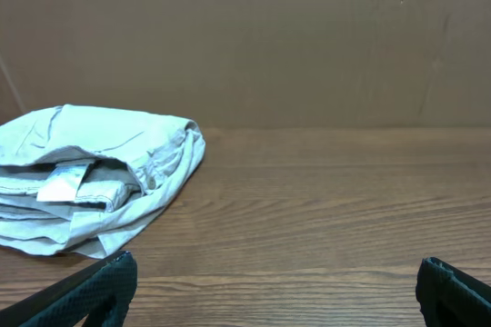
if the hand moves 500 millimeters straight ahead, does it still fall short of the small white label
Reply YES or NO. NO
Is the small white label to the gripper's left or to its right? left
